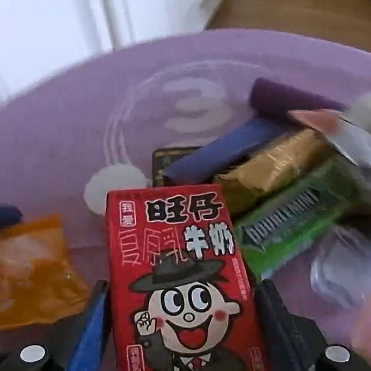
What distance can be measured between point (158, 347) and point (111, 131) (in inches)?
7.28

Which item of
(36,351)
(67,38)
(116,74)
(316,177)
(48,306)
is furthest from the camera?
(67,38)

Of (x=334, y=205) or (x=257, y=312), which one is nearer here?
(x=257, y=312)

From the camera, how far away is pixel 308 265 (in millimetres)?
162

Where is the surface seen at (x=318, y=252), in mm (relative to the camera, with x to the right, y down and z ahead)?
(70, 34, 163)

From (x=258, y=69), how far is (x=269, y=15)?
177.9 centimetres

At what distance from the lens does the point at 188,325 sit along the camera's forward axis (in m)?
0.097

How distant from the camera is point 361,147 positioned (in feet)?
0.477

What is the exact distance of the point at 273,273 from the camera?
16.2cm

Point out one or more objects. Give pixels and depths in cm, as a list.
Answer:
- red milk carton (187, 293): 10.4 cm

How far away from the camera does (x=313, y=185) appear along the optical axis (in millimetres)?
169

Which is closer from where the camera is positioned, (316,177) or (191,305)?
(191,305)

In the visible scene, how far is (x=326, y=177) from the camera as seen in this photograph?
0.560 feet

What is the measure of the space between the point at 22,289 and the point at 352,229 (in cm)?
17.4

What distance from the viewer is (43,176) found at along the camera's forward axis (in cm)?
22.3

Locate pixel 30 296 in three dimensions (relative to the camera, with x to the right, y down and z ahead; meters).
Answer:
(-0.076, 0.053, 0.143)

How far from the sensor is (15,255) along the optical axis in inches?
5.97

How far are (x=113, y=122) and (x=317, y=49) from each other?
0.678 ft
